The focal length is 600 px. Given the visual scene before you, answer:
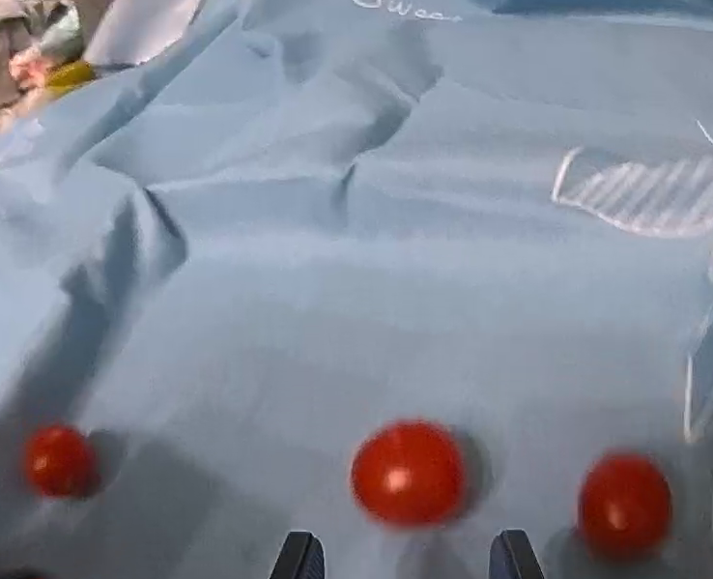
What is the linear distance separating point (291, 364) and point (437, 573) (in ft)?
0.32

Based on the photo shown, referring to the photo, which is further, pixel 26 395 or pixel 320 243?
pixel 320 243

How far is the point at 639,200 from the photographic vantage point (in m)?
0.20

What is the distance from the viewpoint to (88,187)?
30.7 cm

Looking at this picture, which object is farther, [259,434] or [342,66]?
[342,66]

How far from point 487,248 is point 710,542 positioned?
0.13m

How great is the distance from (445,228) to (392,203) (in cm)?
2.4

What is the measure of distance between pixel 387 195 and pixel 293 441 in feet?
0.34

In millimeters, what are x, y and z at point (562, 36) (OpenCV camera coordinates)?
(137, -183, 374)

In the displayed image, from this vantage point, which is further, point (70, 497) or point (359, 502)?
point (70, 497)

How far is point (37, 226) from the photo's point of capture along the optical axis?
318 mm

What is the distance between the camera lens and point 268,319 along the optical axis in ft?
0.78

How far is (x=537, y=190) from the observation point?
0.22 meters

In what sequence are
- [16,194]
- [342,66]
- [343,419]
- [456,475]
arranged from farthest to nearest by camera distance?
[16,194], [342,66], [343,419], [456,475]

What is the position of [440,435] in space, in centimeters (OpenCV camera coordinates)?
(2.2, 3.9, 15.5)

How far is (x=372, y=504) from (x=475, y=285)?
9.7 cm

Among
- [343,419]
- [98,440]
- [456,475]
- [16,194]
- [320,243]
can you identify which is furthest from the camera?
[16,194]

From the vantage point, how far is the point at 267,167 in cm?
26.4

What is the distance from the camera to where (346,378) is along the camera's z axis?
20.6 centimetres

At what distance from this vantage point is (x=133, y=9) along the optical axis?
530 millimetres

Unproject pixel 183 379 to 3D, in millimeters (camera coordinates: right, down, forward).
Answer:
(-69, 34, 226)

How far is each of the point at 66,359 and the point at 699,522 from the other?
24.1 centimetres

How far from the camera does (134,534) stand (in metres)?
0.18
